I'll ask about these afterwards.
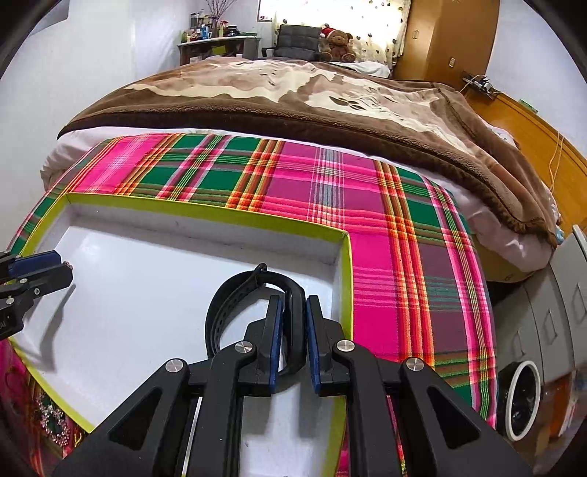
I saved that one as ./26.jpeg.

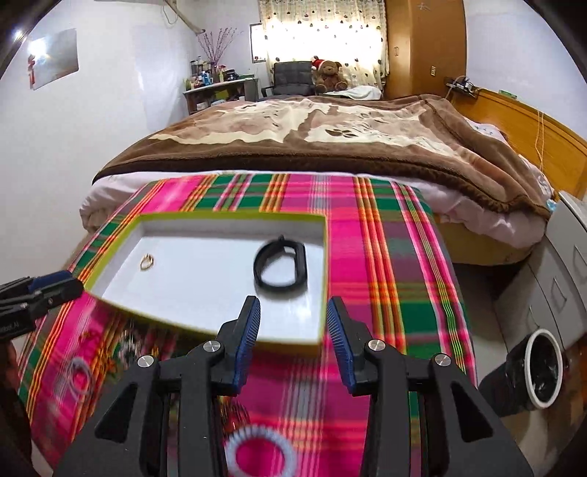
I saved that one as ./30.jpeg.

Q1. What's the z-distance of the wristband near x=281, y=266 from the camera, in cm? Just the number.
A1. 23.9

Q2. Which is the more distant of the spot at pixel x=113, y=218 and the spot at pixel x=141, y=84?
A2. spot at pixel x=141, y=84

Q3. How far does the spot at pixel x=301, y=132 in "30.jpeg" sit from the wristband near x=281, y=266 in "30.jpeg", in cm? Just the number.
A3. 75.2

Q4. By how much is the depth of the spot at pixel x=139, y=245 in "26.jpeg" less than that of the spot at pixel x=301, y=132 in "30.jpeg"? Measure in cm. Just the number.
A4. 67.2

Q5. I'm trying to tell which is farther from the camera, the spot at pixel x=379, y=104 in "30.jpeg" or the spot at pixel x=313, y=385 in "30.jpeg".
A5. spot at pixel x=379, y=104 in "30.jpeg"

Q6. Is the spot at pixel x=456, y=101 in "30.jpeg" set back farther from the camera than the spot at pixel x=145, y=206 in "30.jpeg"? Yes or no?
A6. Yes.

